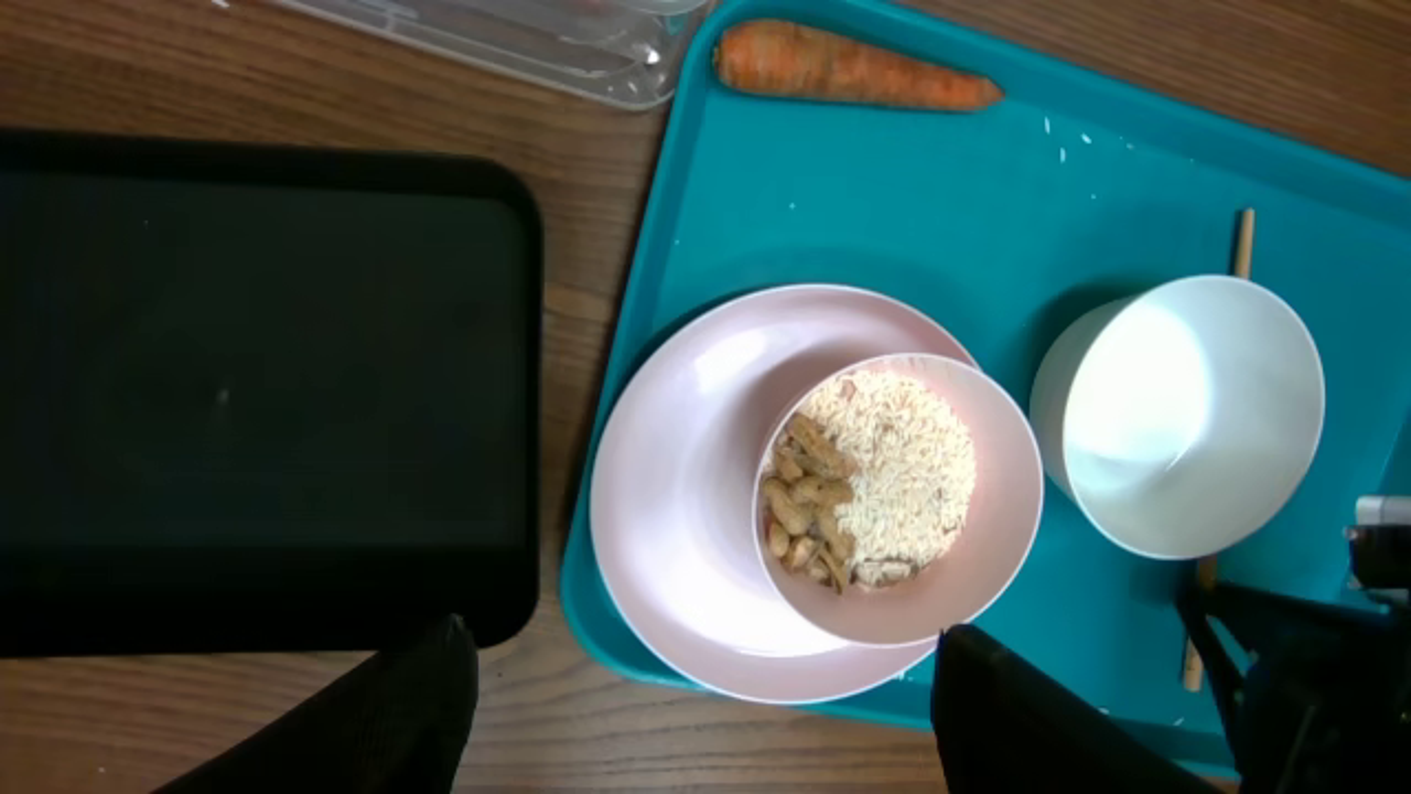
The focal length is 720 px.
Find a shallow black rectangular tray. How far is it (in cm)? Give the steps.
Location: (243, 398)
Edges: (271, 146), (271, 649)
Size in pixels = 649 - 146 = 503 px
Physical size ≈ 20.0 cm
Distance = focal length · physical size / size in pixels = 720 · 20.0 / 503 = 28.6 cm
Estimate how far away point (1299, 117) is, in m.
0.33
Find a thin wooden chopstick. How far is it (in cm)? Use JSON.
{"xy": [1246, 239], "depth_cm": 33.3}
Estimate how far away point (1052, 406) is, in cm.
30.5
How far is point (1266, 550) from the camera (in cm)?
36.3
